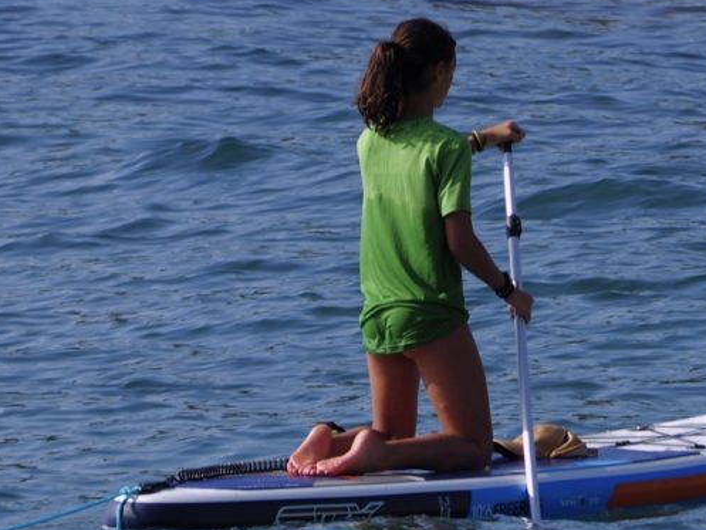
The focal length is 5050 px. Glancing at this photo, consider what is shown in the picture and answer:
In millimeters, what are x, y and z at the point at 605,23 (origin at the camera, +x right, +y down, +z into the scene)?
(2090, -1996, 41757)

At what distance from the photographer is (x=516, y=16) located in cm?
4238

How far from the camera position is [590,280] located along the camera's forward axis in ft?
89.0

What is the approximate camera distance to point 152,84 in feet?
124

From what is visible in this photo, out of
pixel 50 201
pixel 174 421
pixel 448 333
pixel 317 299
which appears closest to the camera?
pixel 448 333

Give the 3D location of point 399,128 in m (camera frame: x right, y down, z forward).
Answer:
(0.17, -0.48, 17.82)

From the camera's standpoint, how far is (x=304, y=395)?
75.6 ft

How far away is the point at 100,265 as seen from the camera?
28510mm

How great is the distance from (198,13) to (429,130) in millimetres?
25163

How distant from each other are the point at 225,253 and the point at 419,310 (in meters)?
10.7

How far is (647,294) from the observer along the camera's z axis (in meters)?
26.6

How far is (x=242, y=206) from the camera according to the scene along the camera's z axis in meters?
31.1

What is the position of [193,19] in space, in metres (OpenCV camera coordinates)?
(-1.34, -2.06, 42.39)

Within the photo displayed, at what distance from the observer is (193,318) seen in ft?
85.3

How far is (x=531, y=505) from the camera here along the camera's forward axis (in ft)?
60.0

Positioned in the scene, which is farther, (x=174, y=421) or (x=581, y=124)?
(x=581, y=124)

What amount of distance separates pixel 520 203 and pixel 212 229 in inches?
76.1

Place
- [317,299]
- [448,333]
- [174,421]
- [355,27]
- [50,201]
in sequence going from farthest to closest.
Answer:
[355,27] > [50,201] > [317,299] > [174,421] > [448,333]

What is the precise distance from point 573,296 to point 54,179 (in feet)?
21.8

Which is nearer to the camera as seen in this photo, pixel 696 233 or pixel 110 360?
pixel 110 360

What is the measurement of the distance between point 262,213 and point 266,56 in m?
9.13

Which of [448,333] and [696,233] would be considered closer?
[448,333]

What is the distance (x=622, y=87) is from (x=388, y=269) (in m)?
19.0
